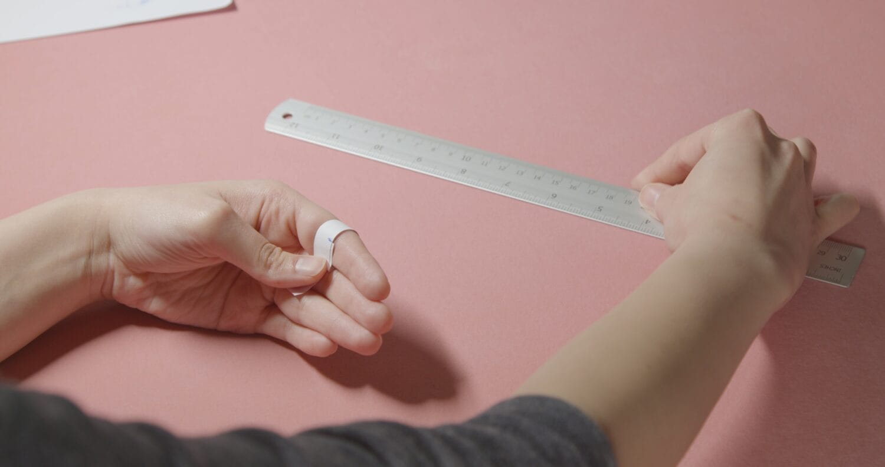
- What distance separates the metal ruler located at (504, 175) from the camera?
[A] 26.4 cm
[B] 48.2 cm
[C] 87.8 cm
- B
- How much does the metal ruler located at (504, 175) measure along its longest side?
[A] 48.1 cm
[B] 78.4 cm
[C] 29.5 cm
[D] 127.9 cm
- C
